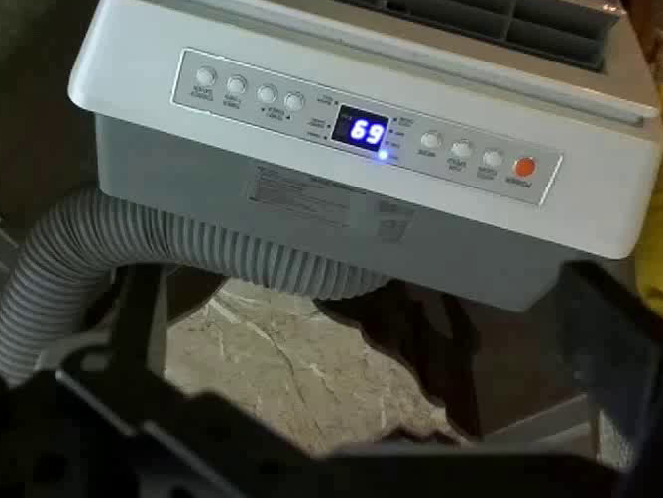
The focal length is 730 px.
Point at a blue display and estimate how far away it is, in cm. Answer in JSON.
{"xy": [362, 125], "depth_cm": 58.7}
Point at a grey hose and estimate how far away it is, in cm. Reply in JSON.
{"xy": [97, 234], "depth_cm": 97.9}
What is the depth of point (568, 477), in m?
0.092
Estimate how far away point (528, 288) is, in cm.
68.3
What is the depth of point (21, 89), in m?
1.641
